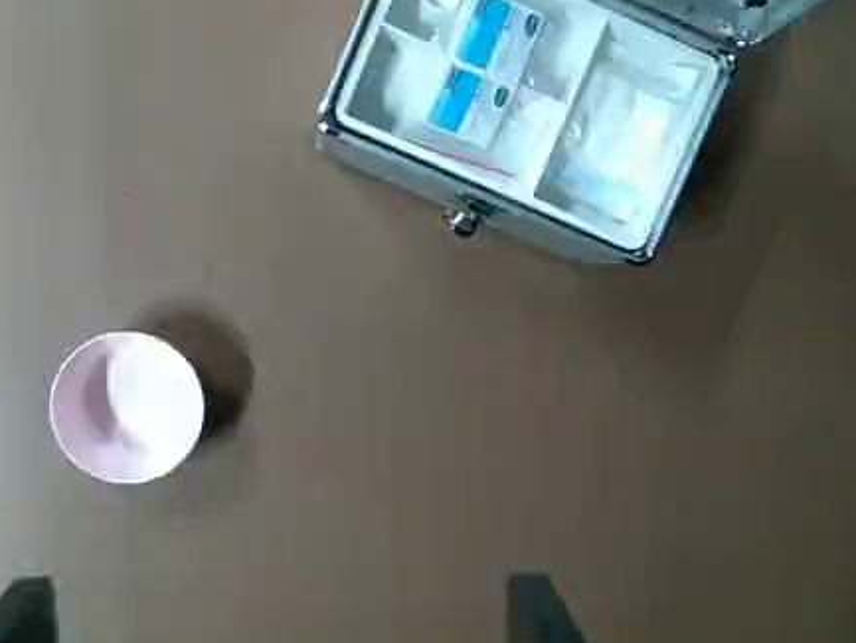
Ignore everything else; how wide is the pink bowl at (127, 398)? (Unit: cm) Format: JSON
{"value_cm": 12.2}

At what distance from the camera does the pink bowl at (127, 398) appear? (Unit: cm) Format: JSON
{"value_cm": 63.5}

